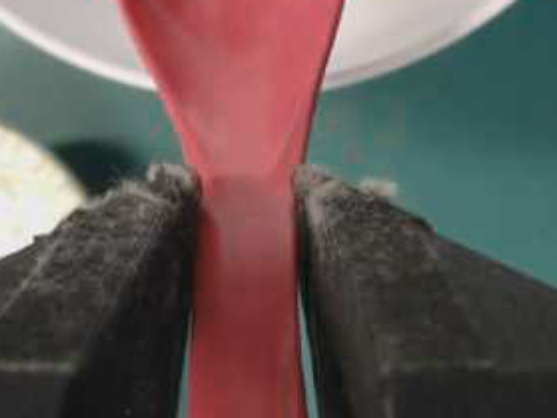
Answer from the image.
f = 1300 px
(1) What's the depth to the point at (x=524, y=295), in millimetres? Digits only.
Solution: 101
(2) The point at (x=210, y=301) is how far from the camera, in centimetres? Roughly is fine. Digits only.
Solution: 13
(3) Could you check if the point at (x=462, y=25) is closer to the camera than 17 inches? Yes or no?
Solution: yes
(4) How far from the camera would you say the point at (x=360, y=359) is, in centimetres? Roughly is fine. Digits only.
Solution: 10
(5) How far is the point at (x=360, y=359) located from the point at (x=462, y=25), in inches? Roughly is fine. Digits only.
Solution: 5
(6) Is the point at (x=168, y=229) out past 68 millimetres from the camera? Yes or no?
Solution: yes
